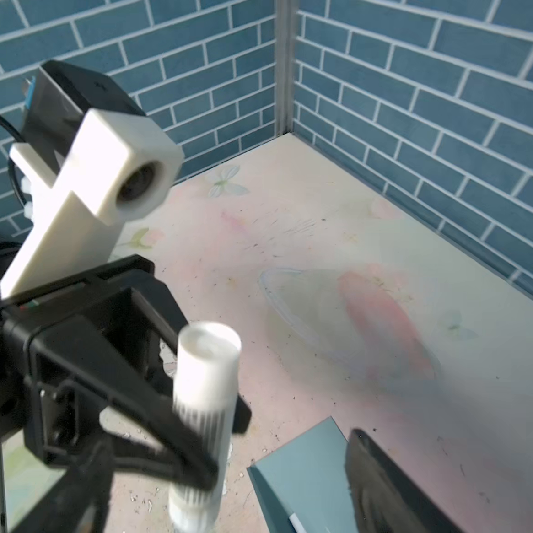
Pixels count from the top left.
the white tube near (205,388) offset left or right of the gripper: left 6 millimetres
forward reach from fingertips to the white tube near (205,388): 19 millimetres
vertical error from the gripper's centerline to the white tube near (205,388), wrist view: up 4 millimetres
